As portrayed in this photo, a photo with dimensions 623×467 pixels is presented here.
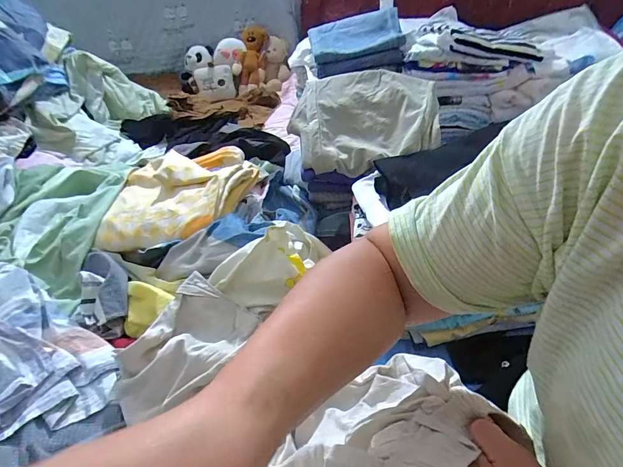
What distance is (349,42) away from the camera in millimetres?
1043

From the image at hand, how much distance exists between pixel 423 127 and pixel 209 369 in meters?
0.51

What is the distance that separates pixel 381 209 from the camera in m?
0.55

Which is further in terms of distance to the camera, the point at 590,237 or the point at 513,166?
the point at 513,166

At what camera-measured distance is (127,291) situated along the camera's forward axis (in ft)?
2.00

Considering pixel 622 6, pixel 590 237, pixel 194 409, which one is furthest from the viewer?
pixel 622 6

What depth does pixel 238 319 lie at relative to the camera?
526mm

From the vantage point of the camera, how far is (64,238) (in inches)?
26.21

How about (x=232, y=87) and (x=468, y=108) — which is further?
(x=232, y=87)

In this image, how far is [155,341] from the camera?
0.49m

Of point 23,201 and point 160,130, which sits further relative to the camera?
point 160,130

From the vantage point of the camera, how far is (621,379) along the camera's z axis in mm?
169

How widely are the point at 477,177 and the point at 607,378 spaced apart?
0.13 meters

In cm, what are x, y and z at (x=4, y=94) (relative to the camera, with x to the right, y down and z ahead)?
(-92.4, -41.8, 109.3)

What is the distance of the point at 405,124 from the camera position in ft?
2.16

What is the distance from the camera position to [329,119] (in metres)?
0.70

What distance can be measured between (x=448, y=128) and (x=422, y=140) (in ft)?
1.80

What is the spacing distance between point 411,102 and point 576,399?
57.5cm

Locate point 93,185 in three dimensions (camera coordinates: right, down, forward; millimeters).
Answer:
(-577, -127, 963)

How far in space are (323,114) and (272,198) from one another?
7.85 inches

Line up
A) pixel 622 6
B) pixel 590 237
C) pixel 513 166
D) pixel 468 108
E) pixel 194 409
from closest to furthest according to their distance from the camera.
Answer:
pixel 194 409 < pixel 590 237 < pixel 513 166 < pixel 468 108 < pixel 622 6

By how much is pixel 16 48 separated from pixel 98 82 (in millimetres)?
244

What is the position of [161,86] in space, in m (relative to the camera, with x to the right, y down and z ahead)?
(-0.806, -0.789, 1.955)
